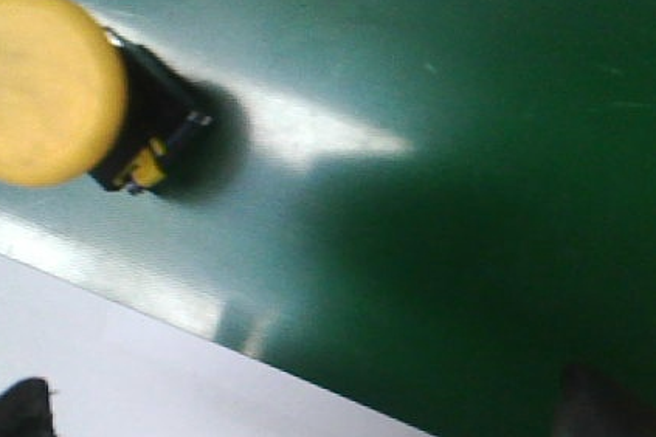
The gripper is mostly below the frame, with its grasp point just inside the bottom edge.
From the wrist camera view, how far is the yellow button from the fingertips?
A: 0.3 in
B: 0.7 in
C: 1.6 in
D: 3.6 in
D
